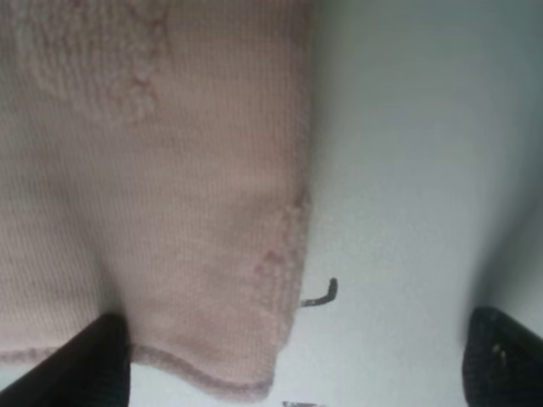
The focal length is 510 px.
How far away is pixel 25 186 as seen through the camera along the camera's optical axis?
4.10 inches

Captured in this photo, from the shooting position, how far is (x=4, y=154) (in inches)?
4.00

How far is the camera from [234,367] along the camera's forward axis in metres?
0.126

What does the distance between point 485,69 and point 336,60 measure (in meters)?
0.029

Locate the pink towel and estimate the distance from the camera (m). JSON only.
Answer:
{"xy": [170, 212], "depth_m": 0.108}

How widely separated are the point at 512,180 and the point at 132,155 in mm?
80

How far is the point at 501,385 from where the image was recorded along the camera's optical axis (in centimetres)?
10.4

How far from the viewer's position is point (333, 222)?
0.383ft

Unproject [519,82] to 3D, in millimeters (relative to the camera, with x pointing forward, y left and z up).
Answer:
(102, -48, 24)

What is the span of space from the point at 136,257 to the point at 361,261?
0.051 metres

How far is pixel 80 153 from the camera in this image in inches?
4.04

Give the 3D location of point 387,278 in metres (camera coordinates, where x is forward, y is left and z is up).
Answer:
(0.123, -0.026, -0.017)

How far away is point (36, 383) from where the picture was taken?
9.0 cm

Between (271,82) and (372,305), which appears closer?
(271,82)

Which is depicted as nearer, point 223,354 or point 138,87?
point 138,87

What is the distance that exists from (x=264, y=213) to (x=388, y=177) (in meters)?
0.028

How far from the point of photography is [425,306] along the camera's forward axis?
0.126m

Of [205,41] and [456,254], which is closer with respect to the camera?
[205,41]
